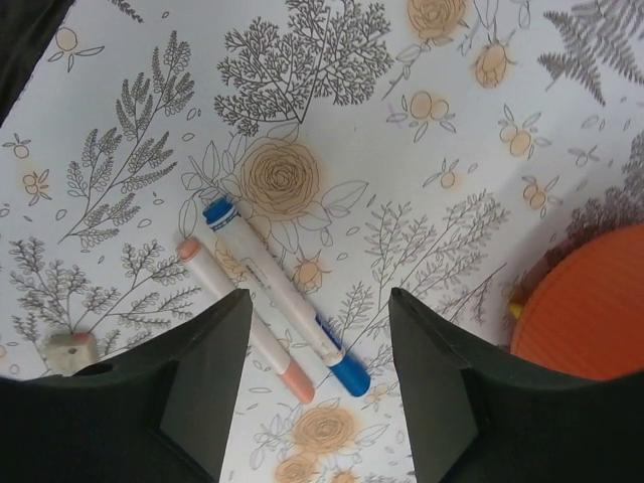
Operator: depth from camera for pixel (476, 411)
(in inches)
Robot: ~2.5 inches
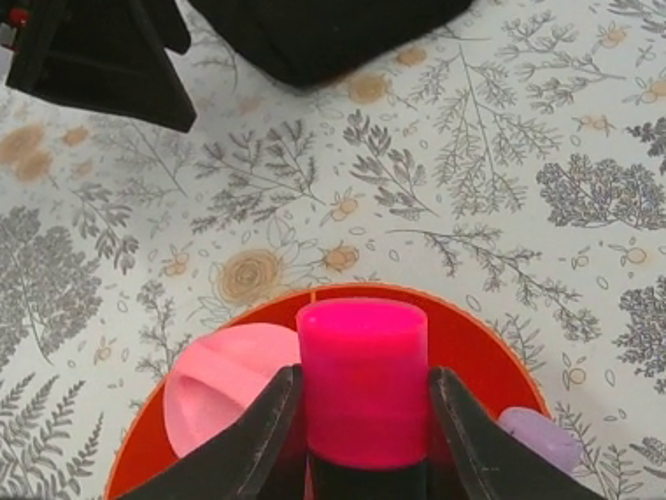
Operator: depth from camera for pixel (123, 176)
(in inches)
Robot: ~19.6 inches
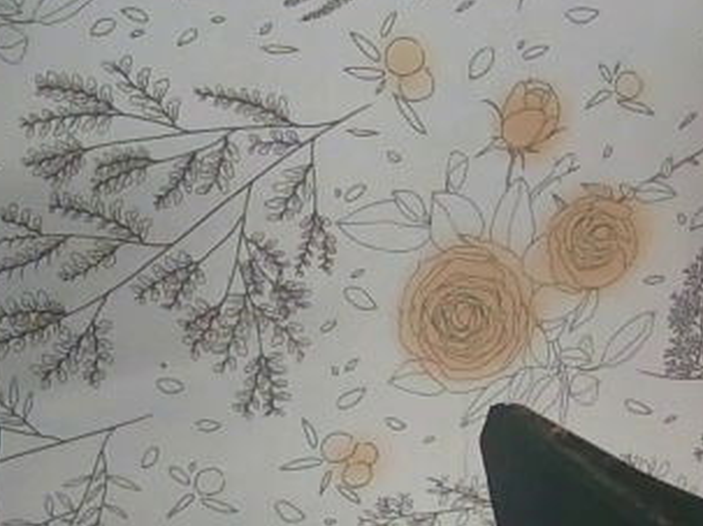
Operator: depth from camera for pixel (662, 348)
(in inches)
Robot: ~10.7 inches
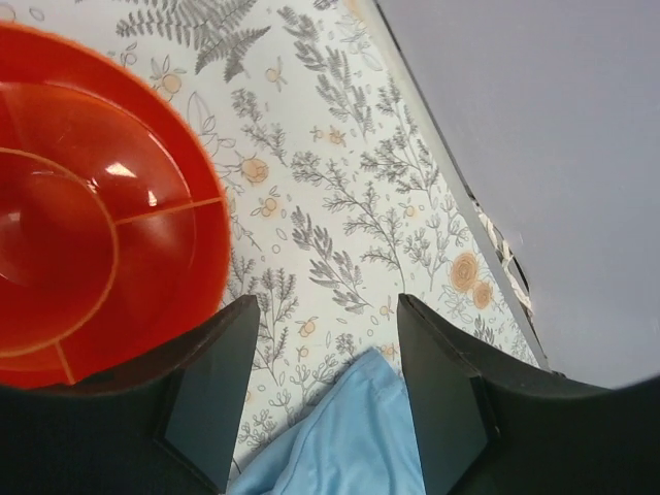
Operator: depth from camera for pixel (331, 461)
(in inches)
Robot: ~12.0 inches
